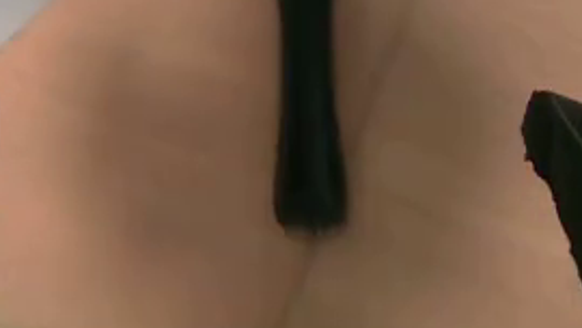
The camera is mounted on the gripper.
Query: distance the spot at pixel (100, 55) and the spoon at pixel (296, 42)
Result: Just about 6.2 centimeters.
Query: distance the spot at pixel (151, 1) and the spot at pixel (29, 24)
Result: Just about 4.0 centimeters.
Query: distance the spot at pixel (33, 50) and the spot at pixel (386, 266)
Result: Just about 12.6 centimeters.
Query: distance the spot at pixel (341, 184) and the spot at pixel (16, 141)
Result: Just about 9.7 centimeters.
Query: Is the spoon at pixel (296, 42) less than 11 centimeters away from where the picture was taken?
Result: no
Query: What's the camera depth reading for the spot at pixel (151, 1)?
Result: It's roughly 22.4 centimeters from the lens.
